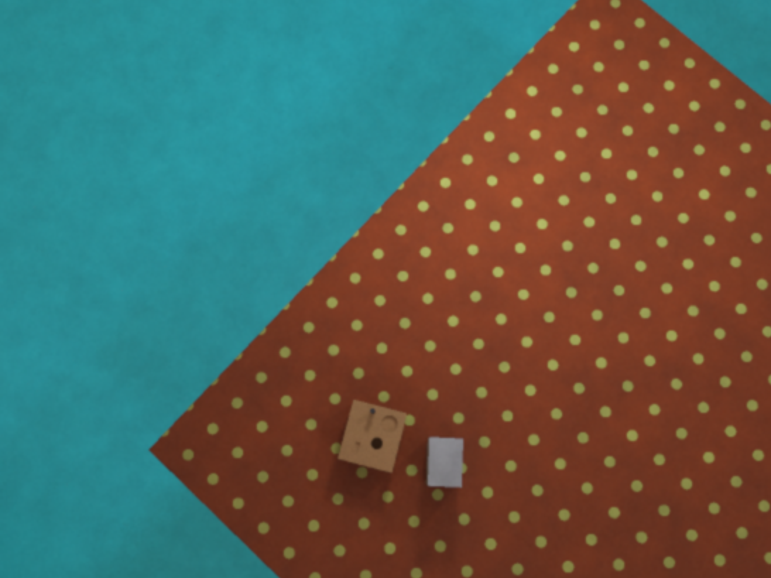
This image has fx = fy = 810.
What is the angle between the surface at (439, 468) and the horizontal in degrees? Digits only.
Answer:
0
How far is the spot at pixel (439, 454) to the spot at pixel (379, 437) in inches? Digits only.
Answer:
4
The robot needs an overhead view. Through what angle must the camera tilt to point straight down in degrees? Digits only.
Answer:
11
